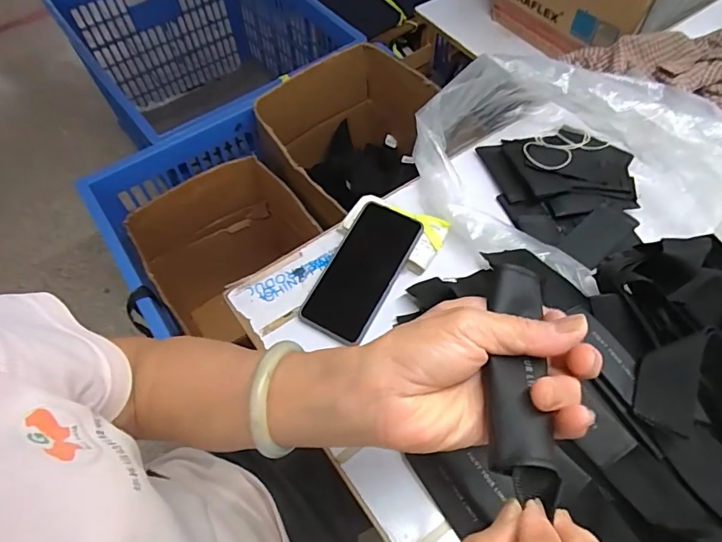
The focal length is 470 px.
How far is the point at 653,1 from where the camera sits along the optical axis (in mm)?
697

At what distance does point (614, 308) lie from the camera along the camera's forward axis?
0.434 metres

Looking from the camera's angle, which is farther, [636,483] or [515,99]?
[515,99]

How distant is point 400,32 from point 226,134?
610 millimetres

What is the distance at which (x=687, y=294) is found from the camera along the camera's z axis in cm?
46.4

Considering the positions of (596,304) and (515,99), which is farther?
(515,99)

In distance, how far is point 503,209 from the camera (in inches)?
23.81

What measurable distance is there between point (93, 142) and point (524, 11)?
1490mm

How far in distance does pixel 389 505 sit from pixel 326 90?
1.033 metres

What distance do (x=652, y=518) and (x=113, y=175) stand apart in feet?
3.478

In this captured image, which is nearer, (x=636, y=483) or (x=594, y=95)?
(x=636, y=483)

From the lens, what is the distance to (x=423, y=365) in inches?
8.88

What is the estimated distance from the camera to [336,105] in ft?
4.109

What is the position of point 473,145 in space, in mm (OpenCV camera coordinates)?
(160, -177, 664)

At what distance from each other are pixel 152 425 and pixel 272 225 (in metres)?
0.996

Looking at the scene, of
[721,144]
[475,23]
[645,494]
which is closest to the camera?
[645,494]

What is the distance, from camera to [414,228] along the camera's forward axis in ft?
1.789

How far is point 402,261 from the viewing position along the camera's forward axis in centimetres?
53.8

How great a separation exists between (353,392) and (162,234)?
0.967 metres

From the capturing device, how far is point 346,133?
132.0cm

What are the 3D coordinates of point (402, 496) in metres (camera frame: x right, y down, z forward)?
(0.040, 0.214, 0.446)

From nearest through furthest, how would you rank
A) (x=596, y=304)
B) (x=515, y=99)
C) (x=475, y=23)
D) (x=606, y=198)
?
1. (x=596, y=304)
2. (x=606, y=198)
3. (x=515, y=99)
4. (x=475, y=23)

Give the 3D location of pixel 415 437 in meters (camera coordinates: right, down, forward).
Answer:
(0.026, 0.081, 0.228)
